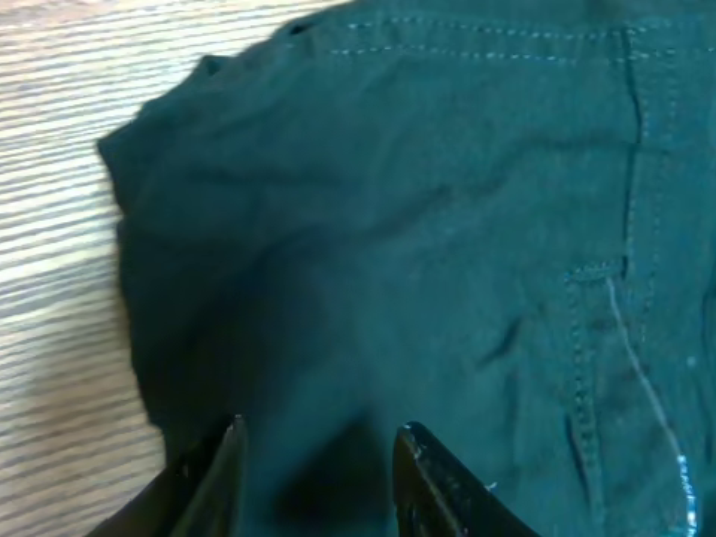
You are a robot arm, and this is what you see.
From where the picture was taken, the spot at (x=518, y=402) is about 18.3 centimetres away.
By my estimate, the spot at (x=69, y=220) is 14.5 centimetres from the camera.
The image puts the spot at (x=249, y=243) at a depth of 15.8 centimetres.
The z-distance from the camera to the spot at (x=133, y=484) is 14.3 centimetres.
